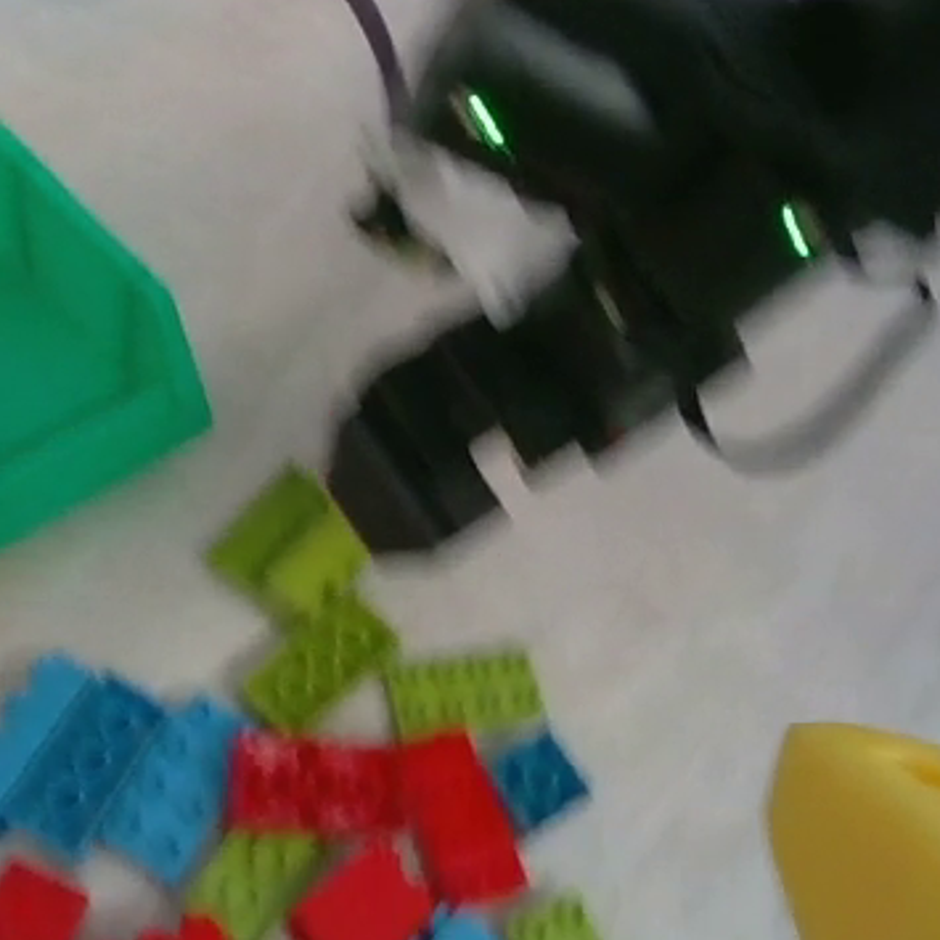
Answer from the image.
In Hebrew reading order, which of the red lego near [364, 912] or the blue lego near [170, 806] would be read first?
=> the red lego
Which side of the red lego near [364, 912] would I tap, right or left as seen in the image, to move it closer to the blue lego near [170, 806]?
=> right
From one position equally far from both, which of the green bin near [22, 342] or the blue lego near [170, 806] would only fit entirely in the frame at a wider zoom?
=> the green bin
